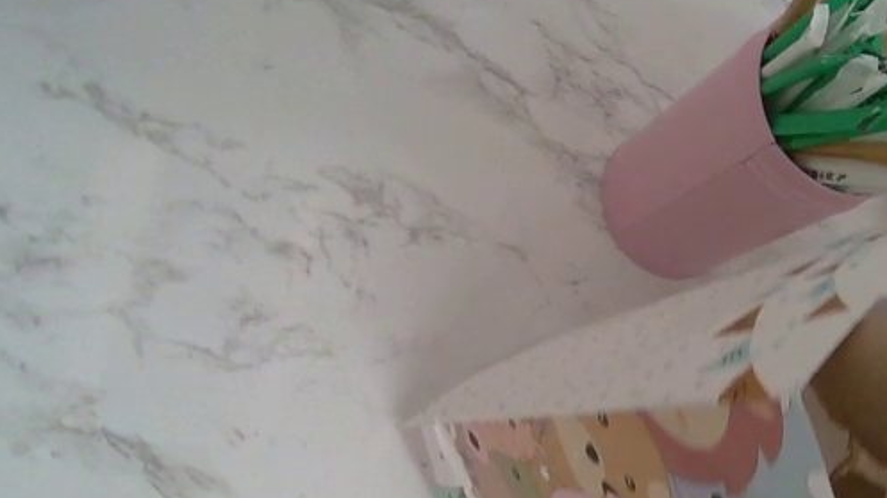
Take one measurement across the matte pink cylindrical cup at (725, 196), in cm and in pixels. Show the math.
Real span ≈ 9.5 cm
Endpoints: (673, 105), (755, 247)
Span in the image = sqrt((755 - 673)^2 + (247 - 105)^2) = 164 px
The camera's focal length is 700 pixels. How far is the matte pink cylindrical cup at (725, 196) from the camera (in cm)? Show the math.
Distance = focal length * real span / span in the image = 700 * 9.5 / 164 = 40.5 cm
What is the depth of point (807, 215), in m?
0.358
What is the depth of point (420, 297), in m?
0.409
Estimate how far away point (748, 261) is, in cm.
50.6
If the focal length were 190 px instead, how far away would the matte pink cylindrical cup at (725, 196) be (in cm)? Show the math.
Distance = focal length * real span / span in the image = 190 * 9.5 / 164 = 11.0 cm
